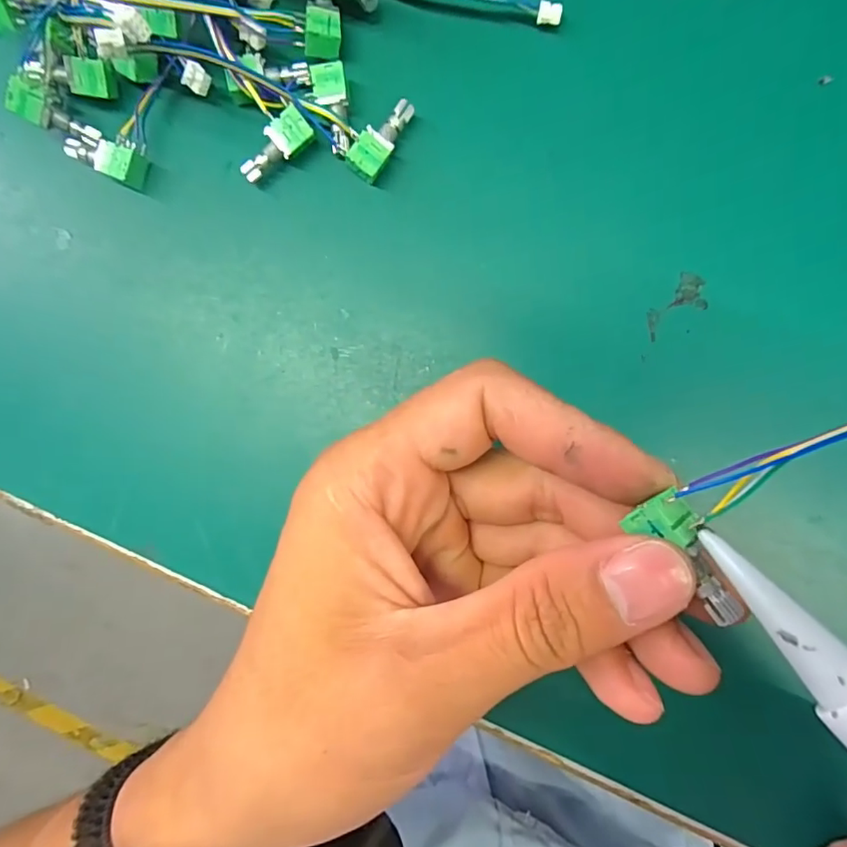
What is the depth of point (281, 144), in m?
0.18
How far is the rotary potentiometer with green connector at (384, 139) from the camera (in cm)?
18.2
